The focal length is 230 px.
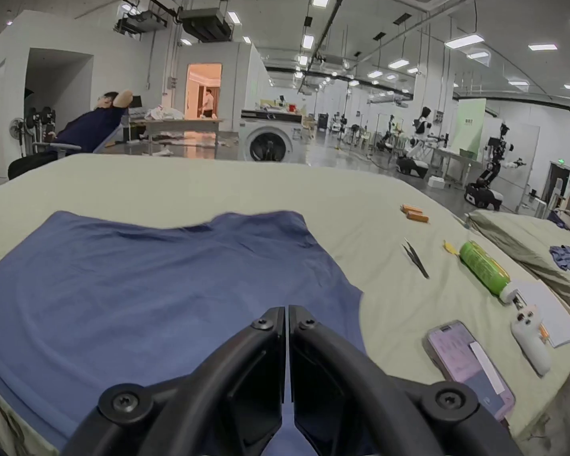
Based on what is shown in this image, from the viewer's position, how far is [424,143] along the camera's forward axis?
4.118 meters

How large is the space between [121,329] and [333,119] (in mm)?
7911

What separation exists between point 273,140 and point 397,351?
2.163 m

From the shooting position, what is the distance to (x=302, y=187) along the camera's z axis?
30.25 inches

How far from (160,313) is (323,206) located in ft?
1.630

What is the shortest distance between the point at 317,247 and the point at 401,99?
8452 mm

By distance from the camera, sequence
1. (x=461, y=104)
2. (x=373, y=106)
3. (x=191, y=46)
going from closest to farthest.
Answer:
(x=461, y=104) < (x=191, y=46) < (x=373, y=106)

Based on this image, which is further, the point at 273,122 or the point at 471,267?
the point at 273,122

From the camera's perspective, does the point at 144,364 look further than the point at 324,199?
No

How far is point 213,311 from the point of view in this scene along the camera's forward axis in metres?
0.278

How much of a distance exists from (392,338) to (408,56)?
9274mm

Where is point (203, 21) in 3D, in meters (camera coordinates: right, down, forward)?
(-2.125, -5.094, 3.827)

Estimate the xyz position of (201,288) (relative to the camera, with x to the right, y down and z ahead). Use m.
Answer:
(-0.120, 0.089, 0.310)

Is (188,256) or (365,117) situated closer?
(188,256)

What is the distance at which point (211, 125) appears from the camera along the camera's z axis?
198.2 centimetres

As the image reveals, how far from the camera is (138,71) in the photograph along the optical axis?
4629 mm

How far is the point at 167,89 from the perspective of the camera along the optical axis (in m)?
5.356

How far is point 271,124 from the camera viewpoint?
1969mm

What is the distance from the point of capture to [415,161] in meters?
4.212

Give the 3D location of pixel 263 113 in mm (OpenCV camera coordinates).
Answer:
(-208, -1066, 1932)

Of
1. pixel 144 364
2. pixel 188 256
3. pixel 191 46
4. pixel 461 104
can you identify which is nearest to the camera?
pixel 144 364

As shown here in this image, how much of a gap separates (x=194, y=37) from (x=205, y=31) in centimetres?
60.5

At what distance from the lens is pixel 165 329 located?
0.786 ft
